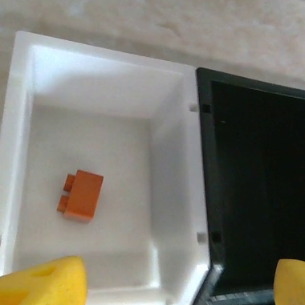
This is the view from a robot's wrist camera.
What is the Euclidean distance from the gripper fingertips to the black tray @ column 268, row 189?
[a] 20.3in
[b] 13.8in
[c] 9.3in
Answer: c
